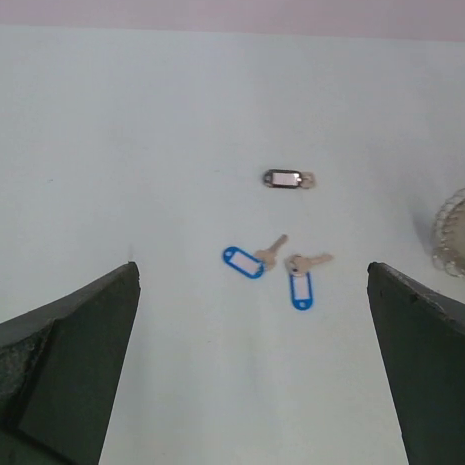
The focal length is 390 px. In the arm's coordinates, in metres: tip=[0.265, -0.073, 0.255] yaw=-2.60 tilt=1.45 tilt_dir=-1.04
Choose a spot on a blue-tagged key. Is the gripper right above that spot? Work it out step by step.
Blue-tagged key: at (251, 267)
Going straight down, the gripper lands at: (223, 391)
Error right in the picture ≈ 0.024 m
Error up in the picture ≈ 0.123 m
Picture right, in the arm's axes = (cos(yaw), sin(yaw)) = (cos(-2.60), sin(-2.60)) = (-0.857, -0.516)
Picture up, in the arm's axes = (-sin(yaw), cos(yaw)) = (0.516, -0.857)
Move = error right × picture right + error up × picture up = 0.024 × (-0.857, -0.516) + 0.123 × (0.516, -0.857) = (0.043, -0.118) m
Goal = tip + move = (0.265, -0.073) + (0.043, -0.118) = (0.308, -0.191) m
Length of the move = √(0.043² + (-0.118)²) = 0.126 m
Lined up (within 0.02 m)? 0.126 ≥ 0.02, so no
